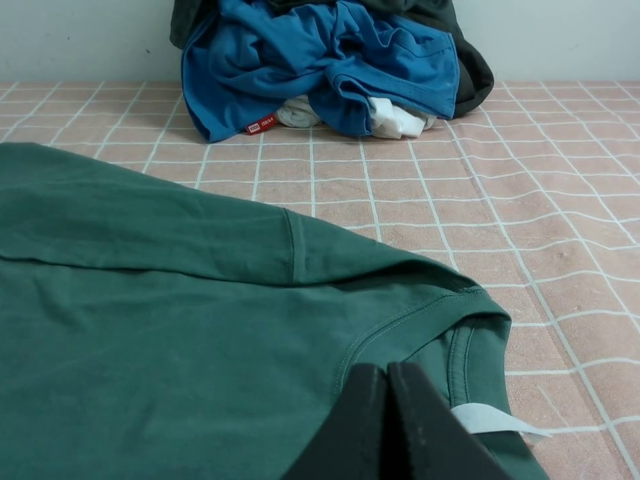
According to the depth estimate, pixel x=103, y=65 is 74.5 centimetres from the camera.
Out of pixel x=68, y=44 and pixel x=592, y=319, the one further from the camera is pixel x=68, y=44.
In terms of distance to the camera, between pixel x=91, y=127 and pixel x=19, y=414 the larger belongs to pixel x=91, y=127.
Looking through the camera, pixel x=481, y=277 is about 39.9 centimetres away.
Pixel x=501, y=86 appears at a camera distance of 73.9 centimetres.
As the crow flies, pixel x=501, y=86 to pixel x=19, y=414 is 63.1 centimetres.
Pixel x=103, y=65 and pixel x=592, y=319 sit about 62.5 centimetres from each other.
